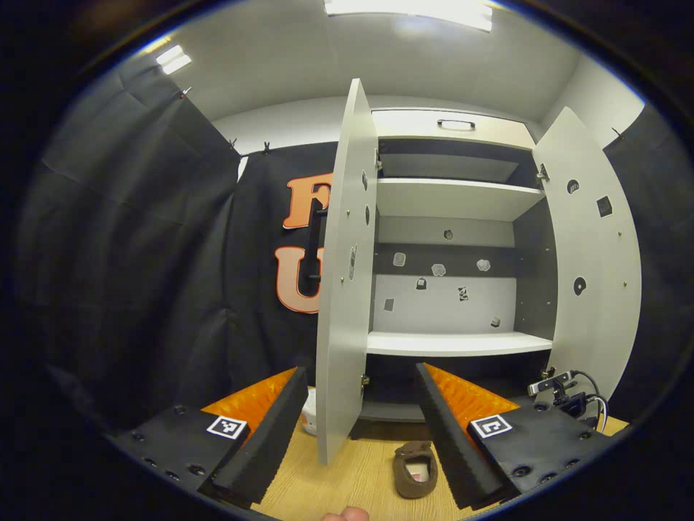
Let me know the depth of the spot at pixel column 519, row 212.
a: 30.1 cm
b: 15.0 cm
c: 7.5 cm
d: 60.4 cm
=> d
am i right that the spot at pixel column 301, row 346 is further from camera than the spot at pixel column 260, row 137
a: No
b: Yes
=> a
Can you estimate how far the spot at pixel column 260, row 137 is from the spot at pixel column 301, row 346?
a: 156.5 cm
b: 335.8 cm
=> a
